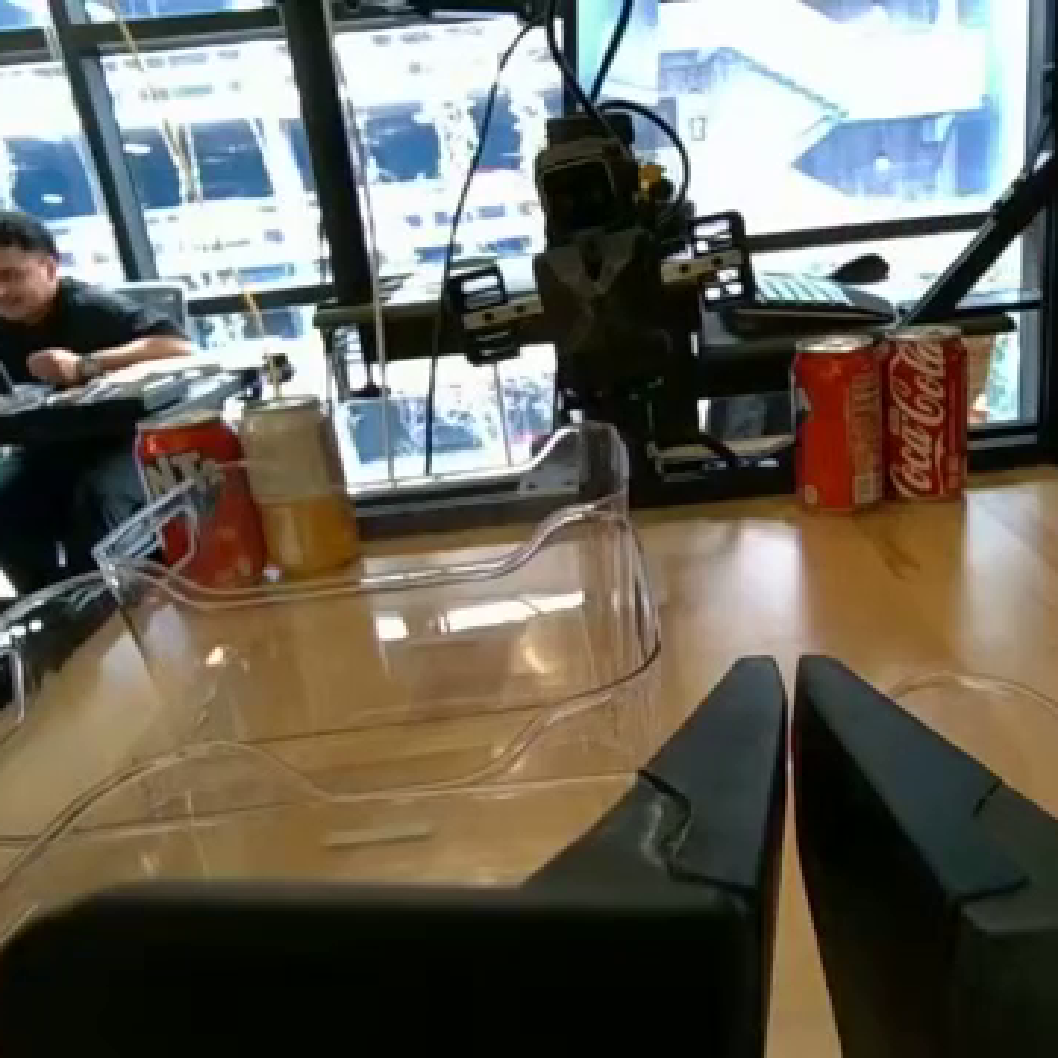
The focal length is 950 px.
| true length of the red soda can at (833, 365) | 13 cm |
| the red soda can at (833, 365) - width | 6 cm |
